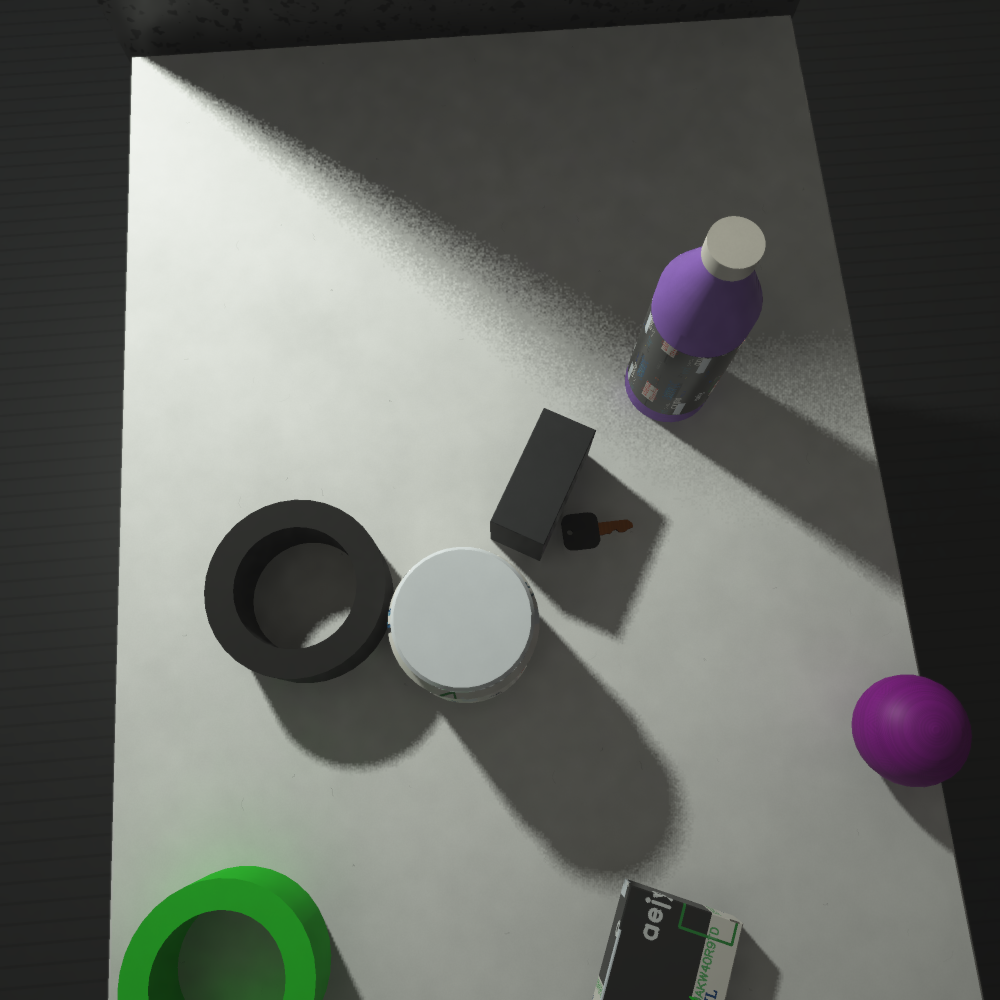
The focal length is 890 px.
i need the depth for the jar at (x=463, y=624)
49.9 cm
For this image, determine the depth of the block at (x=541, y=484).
56.3 cm
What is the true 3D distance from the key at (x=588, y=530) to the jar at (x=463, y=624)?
14.3 cm
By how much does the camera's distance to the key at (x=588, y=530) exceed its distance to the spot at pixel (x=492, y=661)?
11.3 cm
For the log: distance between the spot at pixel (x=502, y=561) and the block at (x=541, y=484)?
7.5 cm
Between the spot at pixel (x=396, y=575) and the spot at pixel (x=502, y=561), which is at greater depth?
the spot at pixel (x=396, y=575)
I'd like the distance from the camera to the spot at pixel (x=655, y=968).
51.9 cm
